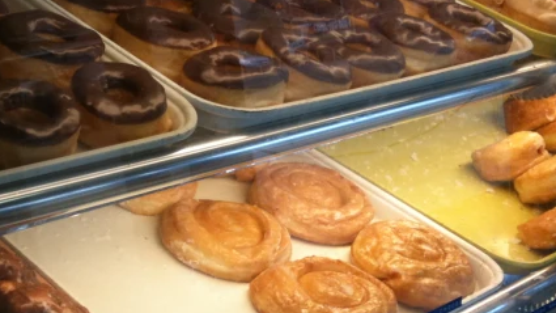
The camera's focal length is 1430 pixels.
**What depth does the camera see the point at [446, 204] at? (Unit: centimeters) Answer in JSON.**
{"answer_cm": 141.4}

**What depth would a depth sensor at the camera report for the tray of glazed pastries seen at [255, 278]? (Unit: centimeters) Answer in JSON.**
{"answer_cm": 120.4}

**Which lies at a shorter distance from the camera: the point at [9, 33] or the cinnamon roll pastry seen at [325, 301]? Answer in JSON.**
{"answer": "point at [9, 33]"}

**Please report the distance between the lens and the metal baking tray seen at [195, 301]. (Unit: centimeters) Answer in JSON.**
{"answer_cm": 117.5}

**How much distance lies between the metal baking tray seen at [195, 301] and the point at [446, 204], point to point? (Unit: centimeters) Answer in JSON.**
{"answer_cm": 35.9}

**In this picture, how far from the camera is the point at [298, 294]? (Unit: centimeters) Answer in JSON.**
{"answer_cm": 116.6}

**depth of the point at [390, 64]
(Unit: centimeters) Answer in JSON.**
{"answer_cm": 111.0}

